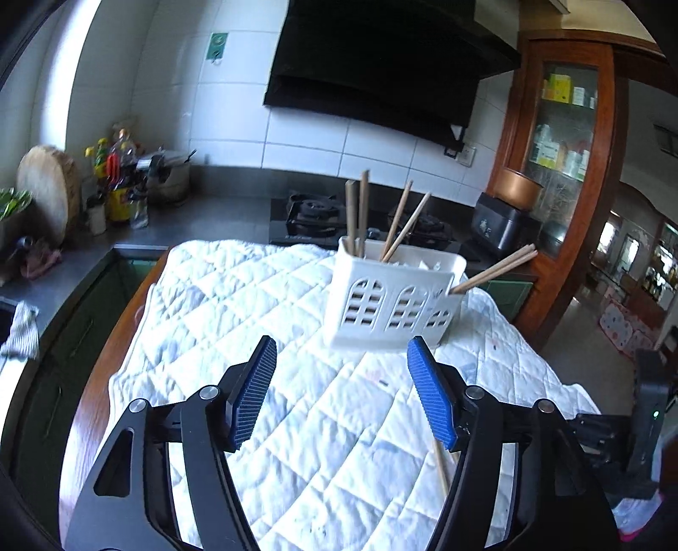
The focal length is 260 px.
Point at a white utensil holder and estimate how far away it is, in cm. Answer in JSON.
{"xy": [380, 304], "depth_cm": 32.9}
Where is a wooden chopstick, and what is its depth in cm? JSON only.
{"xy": [408, 186], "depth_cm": 33.9}
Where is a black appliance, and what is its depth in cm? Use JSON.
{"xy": [502, 228], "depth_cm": 91.1}
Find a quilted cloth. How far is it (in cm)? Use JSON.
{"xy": [335, 467], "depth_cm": 20.9}
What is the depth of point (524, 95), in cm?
89.3
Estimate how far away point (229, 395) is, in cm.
7.4
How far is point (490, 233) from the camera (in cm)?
96.7
